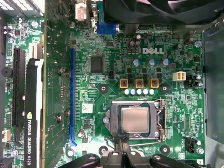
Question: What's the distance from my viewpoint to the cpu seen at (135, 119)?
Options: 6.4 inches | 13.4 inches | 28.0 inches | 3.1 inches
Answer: 6.4 inches

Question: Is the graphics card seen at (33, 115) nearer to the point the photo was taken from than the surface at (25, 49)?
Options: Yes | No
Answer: Yes

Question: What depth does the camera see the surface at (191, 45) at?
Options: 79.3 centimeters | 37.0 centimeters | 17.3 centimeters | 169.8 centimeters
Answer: 17.3 centimeters

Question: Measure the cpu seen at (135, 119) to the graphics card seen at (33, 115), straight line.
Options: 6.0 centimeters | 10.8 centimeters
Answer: 10.8 centimeters

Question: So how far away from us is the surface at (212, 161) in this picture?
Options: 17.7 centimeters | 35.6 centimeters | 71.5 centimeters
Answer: 17.7 centimeters

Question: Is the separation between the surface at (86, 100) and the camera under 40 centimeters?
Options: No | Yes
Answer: Yes

